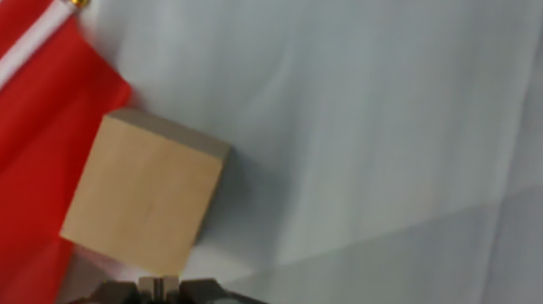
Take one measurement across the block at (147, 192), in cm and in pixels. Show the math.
True size: about 5.6 cm
Endpoints: (84, 168), (203, 213)
Size in the image = sqrt((203 - 84)^2 + (213 - 168)^2) = 127 px
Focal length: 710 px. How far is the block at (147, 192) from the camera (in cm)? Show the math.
Depth = focal length * true size / size in the image = 710 * 5.6 / 127 = 31.3 cm
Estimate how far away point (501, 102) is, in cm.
35.5
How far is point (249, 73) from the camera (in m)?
0.367
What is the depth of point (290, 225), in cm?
36.9
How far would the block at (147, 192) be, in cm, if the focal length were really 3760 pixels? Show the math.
Depth = focal length * true size / size in the image = 3760 * 5.6 / 127 = 165.8 cm
